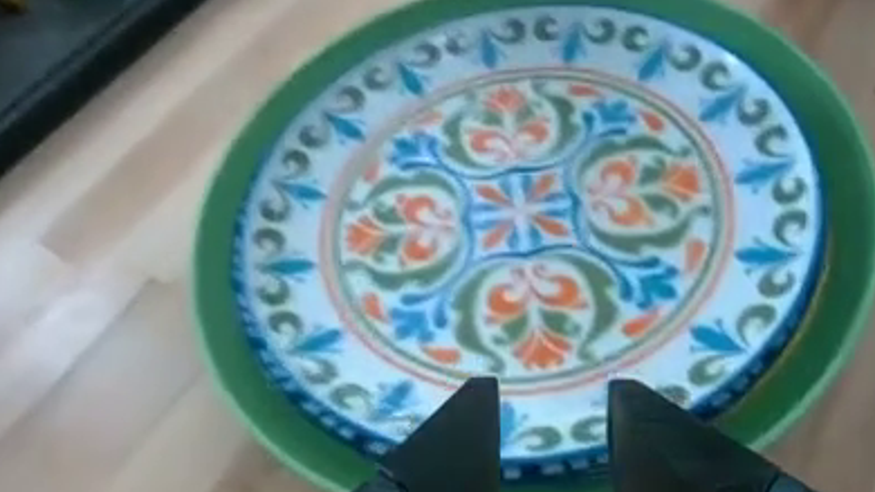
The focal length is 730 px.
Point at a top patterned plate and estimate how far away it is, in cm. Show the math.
Location: (528, 228)
Endpoints: (233, 260), (822, 223)
Size in the image = sqrt((822 - 233)**2 + (260 - 223)**2) = 590 px
Physical size ~ 20.1 cm
Depth = focal length * physical size / size in the image = 730 * 20.1 / 590 = 24.9 cm
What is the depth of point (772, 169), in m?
0.250
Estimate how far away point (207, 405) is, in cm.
28.1
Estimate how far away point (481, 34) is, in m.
0.315
